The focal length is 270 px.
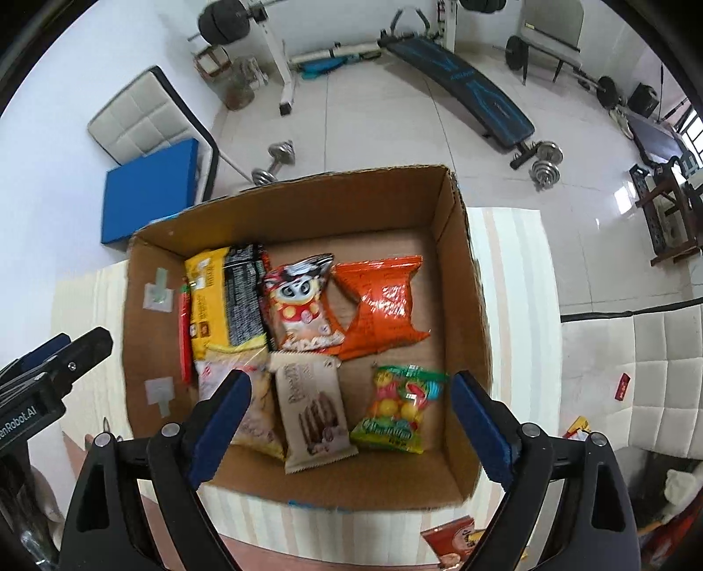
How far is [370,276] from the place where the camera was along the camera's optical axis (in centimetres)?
24.3

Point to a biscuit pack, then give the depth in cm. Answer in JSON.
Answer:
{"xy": [312, 404], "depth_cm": 23.5}

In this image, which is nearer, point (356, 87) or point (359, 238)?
point (359, 238)

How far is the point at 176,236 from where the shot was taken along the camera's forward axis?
250 millimetres

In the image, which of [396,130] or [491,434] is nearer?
[491,434]

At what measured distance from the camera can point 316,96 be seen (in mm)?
1241

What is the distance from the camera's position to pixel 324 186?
0.195 meters

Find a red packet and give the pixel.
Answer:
(457,543)

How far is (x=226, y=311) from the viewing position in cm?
26.1

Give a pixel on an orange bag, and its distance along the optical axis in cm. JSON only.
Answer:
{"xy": [382, 308], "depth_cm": 23.6}

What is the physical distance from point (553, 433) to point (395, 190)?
1.057ft

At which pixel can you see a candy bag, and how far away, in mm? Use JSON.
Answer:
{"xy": [396, 409], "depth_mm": 226}

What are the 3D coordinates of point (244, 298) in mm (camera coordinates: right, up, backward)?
(-104, 0, -261)

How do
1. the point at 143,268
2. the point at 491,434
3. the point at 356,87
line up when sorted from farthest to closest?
the point at 356,87 > the point at 143,268 > the point at 491,434

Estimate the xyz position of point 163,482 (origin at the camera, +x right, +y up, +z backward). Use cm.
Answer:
(-4.6, -4.7, -4.4)

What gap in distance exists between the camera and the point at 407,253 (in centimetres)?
26.8

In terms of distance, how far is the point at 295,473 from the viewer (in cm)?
20.4

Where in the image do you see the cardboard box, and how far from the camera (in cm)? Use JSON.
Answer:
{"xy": [457, 281], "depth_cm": 20.1}

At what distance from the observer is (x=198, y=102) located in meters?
1.107

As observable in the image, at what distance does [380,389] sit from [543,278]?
0.223 m

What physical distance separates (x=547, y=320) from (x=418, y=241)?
176 millimetres

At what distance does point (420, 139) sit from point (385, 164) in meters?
0.235

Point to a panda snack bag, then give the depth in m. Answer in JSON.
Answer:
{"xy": [303, 303], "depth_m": 0.244}
